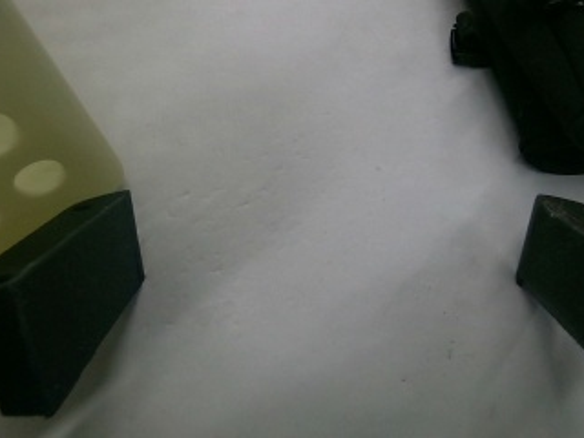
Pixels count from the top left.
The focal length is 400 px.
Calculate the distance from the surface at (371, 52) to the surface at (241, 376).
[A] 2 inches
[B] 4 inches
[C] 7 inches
B
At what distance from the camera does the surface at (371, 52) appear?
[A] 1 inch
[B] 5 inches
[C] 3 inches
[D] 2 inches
B
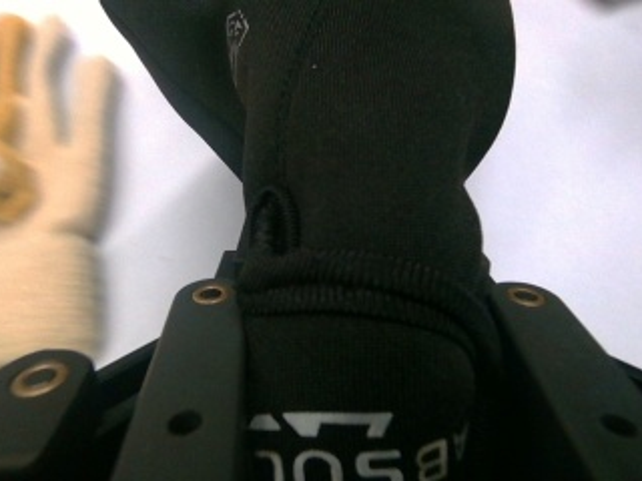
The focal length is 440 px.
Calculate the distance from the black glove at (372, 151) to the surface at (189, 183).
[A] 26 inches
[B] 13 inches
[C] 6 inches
C
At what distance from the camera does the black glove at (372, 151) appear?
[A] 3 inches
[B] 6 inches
A
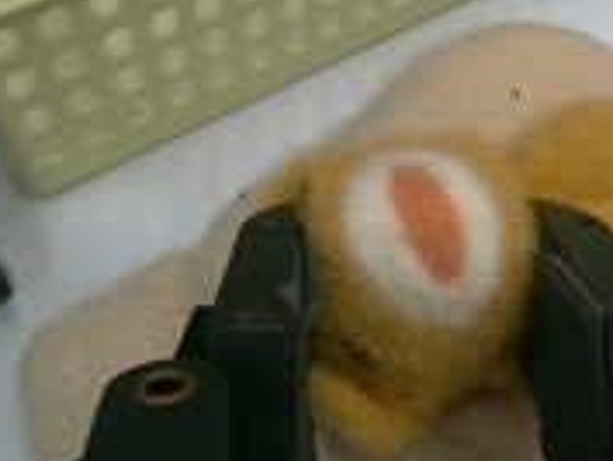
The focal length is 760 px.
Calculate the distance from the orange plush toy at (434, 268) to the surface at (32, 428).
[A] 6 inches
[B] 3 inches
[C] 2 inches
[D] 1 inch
A
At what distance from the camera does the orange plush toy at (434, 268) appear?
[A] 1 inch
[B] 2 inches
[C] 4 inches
C
